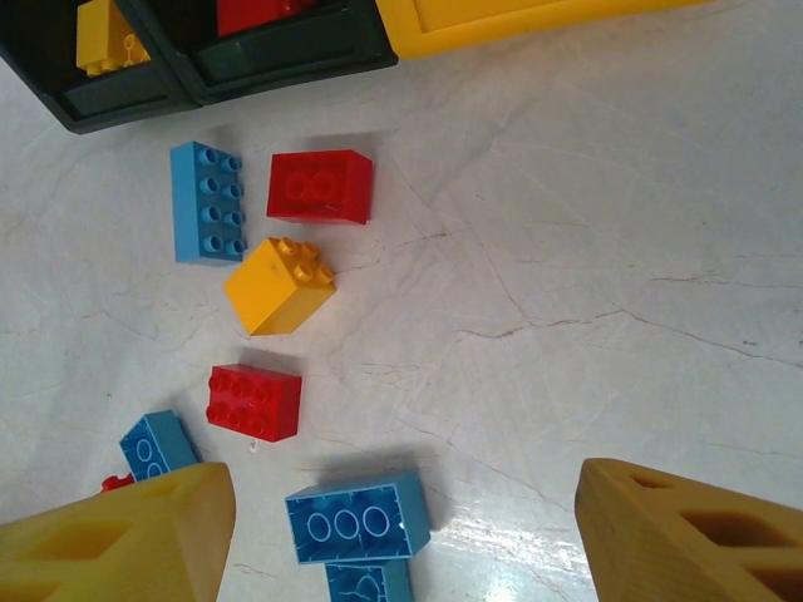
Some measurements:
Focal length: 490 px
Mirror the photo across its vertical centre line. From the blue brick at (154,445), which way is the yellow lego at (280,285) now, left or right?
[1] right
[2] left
2
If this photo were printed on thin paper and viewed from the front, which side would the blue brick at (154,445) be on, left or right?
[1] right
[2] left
2
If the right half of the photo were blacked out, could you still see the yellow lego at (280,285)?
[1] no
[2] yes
2
